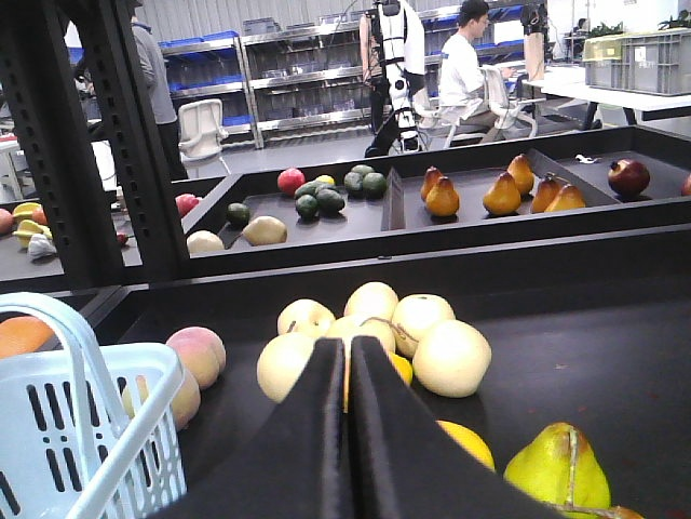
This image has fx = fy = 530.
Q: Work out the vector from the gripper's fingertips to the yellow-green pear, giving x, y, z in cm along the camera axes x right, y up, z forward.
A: [15.1, -13.1, 26.3]
